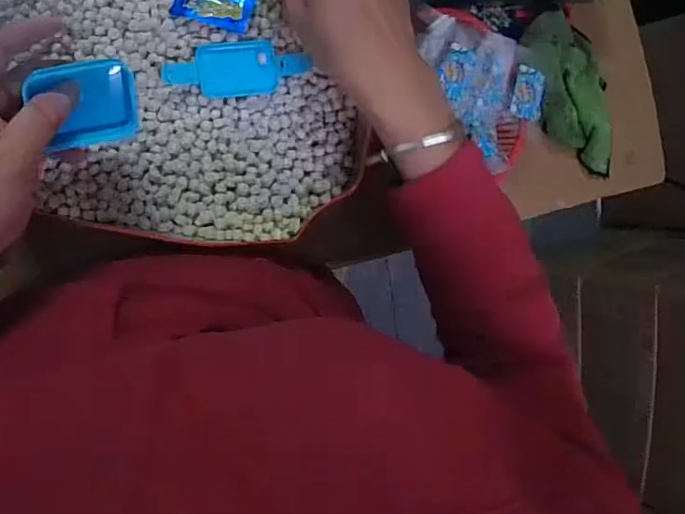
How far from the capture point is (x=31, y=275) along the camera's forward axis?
0.36 meters

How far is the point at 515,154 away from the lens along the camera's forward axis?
449 millimetres

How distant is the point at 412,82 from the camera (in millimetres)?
322

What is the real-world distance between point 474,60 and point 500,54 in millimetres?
27

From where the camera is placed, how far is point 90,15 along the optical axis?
342 mm

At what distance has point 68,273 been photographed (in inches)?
14.53

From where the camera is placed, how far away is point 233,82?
382 mm

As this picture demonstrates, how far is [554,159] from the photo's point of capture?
519 mm

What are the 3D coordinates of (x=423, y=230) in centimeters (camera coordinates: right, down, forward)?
(5.0, -1.6, 35.0)

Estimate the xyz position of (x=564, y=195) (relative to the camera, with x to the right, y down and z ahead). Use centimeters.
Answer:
(22.2, -5.6, 53.1)

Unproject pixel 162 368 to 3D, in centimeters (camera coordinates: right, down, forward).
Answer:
(-7.8, 5.0, 24.0)

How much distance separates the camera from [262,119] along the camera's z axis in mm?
390

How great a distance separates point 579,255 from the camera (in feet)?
4.11
